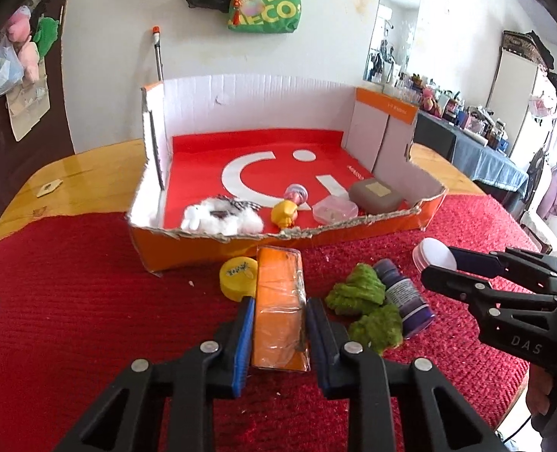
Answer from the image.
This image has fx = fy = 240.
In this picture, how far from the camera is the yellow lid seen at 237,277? 144 millimetres or so.
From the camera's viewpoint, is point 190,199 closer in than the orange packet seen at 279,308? No
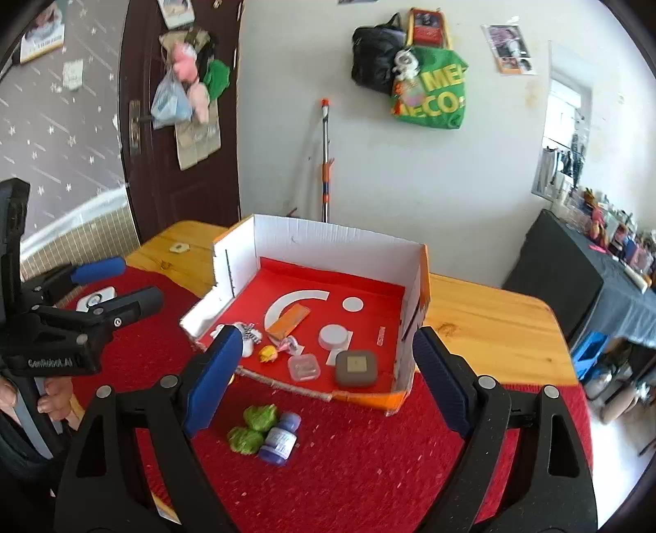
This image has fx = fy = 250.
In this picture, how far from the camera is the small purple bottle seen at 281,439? 193 millimetres or so.
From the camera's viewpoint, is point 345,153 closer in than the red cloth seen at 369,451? No
